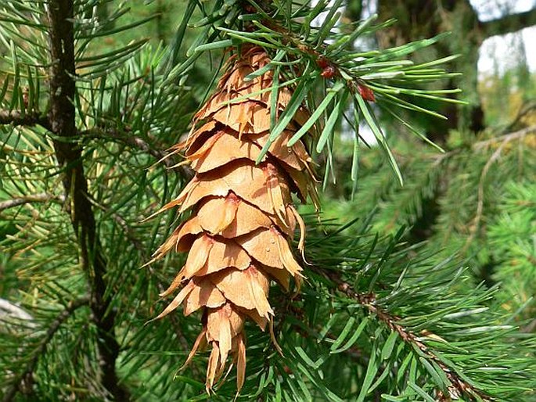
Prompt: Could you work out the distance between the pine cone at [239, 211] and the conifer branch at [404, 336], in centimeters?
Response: Close to 5.4 cm.

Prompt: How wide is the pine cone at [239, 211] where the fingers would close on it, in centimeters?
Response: Maybe 3.1 cm.

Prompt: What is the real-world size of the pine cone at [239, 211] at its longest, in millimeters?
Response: I'd put the pine cone at [239, 211] at 78 mm.

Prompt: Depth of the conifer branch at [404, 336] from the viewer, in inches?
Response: About 9.2 in from the camera.

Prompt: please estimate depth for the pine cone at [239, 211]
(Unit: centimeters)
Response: Estimated at 21.4 cm.

